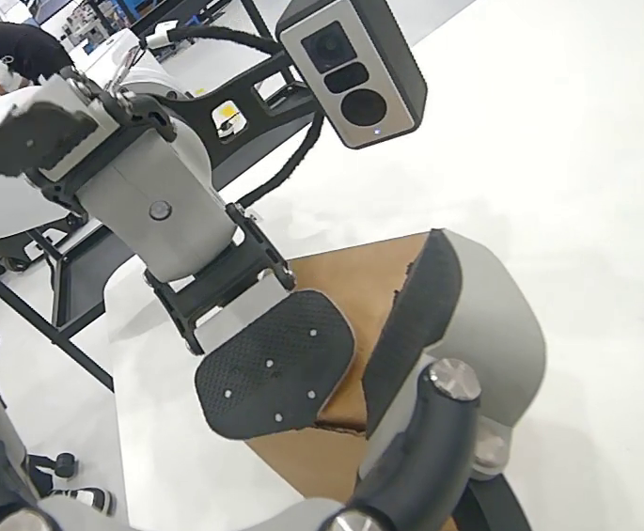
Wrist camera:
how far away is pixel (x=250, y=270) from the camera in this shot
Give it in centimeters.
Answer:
Approx. 17.6cm
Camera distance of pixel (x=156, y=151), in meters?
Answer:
Approx. 0.147m
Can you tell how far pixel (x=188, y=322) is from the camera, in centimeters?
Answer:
Approx. 17.4cm
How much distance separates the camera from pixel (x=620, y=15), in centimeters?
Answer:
Approx. 37.2cm
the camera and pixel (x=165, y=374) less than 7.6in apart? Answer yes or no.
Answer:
No
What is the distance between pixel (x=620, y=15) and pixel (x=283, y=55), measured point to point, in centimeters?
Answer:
Approx. 31.7cm
